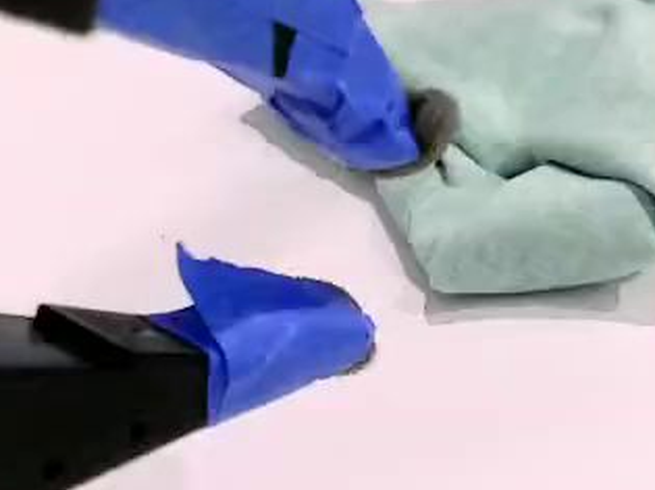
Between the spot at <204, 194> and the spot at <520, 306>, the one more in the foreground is the spot at <520, 306>.
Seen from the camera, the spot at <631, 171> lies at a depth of 7.2 inches.
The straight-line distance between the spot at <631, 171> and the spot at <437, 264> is 1.8 inches.
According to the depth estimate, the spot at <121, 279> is 9.3 inches from the camera.
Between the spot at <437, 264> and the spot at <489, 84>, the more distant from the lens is the spot at <489, 84>.
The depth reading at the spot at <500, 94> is 9.6 inches.
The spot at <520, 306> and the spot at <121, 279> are 4.0 inches apart.
